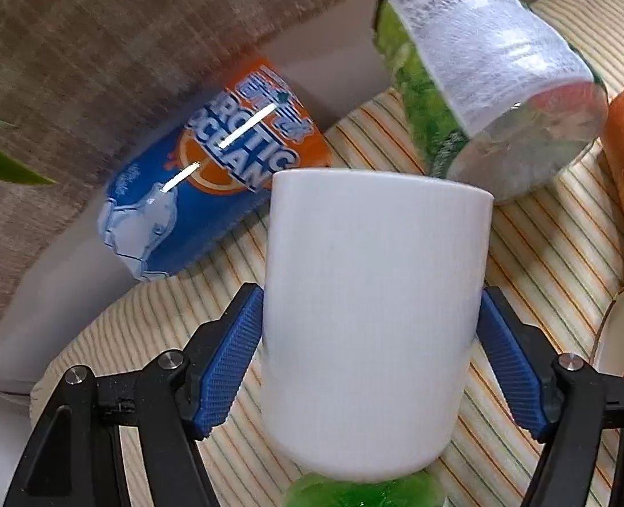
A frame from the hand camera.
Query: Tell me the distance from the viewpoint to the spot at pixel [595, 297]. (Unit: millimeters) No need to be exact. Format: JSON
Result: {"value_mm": 128}
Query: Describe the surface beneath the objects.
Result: The objects are on a pale cloth with thin coloured stripes.
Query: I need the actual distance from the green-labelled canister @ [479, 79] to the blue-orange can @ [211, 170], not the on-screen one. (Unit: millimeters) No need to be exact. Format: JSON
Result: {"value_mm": 116}
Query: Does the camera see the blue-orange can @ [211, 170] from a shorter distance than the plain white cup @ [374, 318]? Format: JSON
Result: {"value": false}
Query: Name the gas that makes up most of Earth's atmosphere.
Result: Nitrogen makes up most of Earth's atmosphere.
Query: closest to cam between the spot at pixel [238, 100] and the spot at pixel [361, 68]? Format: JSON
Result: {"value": "spot at pixel [238, 100]"}
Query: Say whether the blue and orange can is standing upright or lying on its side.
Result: The blue and orange can is lying on its side.
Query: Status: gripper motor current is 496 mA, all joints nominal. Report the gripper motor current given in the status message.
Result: 496 mA
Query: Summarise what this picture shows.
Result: A gripper with blue pads holds a plain white cup above a striped cloth, with a blue and orange Arctic Ocean can and a green-labelled container nearby.
